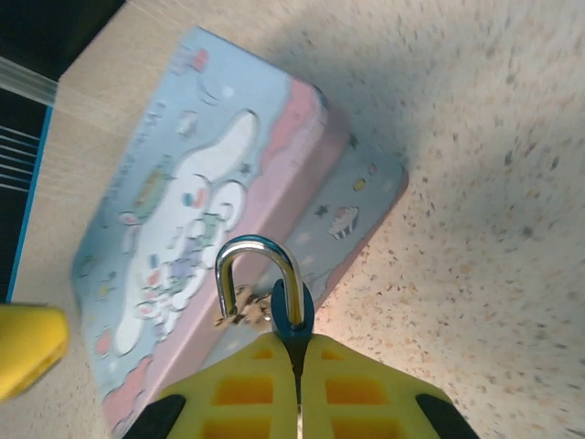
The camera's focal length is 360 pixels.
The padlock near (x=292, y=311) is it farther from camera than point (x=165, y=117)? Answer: No
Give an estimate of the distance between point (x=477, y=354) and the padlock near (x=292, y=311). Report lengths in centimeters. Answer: 9.3 centimeters
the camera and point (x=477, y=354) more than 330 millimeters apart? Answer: No
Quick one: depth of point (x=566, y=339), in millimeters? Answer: 123 millimeters
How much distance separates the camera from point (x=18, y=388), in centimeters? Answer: 19.4 centimeters
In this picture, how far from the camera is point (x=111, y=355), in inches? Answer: 6.8 inches
